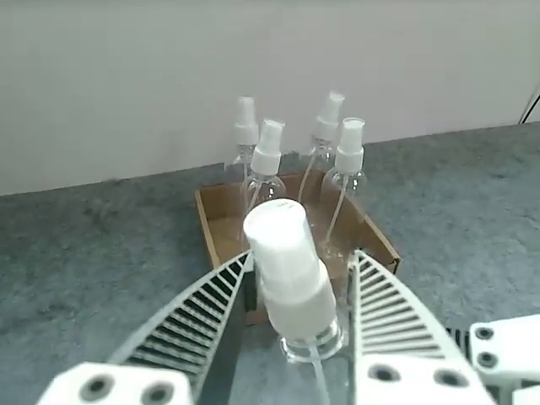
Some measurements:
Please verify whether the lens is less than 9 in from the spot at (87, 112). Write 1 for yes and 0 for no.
0
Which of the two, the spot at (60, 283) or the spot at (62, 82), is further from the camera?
the spot at (62, 82)
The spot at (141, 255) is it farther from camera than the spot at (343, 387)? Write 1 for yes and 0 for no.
1
